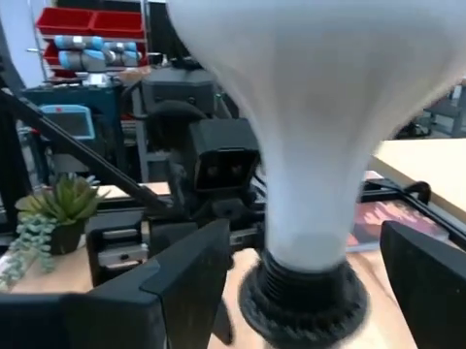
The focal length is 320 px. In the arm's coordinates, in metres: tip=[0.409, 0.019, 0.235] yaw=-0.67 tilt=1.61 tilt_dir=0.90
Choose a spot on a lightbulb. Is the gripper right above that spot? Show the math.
Lightbulb: at (329, 126)
Going straight down, the gripper lands at: (307, 303)
Error right in the image ≈ 0.005 m
Error up in the image ≈ -0.009 m, after correcting for the viewing angle (in raw pixels, the point is above the landing spot)
Image right, in the arm's axes = (cos(yaw), sin(yaw)) = (cos(-0.67), sin(-0.67)) = (0.784, -0.621)
Image up, in the arm's axes = (-sin(yaw), cos(yaw)) = (0.621, 0.784)
Move = error right * image right + error up * image up = 0.005 * (0.784, -0.621) + (-0.009) * (0.621, 0.784) = (-0.002, -0.010) m
Target = tip + move = (0.409, 0.019) + (-0.002, -0.010) = (0.407, 0.009) m
Length of the move = sqrt((-0.002)^2 + (-0.010)^2) = 0.010 m
Lined up (within 0.02 m)? 0.010 < 0.02, so yes
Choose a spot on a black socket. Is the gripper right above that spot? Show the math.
Black socket: at (303, 297)
Going straight down, the gripper lands at: (307, 303)
Error right in the image ≈ 0.000 m
Error up in the image ≈ 0.004 m
Image right, in the arm's axes = (cos(yaw), sin(yaw)) = (cos(-0.67), sin(-0.67)) = (0.784, -0.621)
Image up, in the arm's axes = (-sin(yaw), cos(yaw)) = (0.621, 0.784)
Move = error right * image right + error up * image up = 0.000 * (0.784, -0.621) + 0.004 * (0.621, 0.784) = (0.002, 0.003) m
Target = tip + move = (0.409, 0.019) + (0.002, 0.003) = (0.411, 0.022) m
Length of the move = sqrt(0.002^2 + 0.003^2) = 0.004 m
Lined up (within 0.02 m)? 0.004 < 0.02, so yes
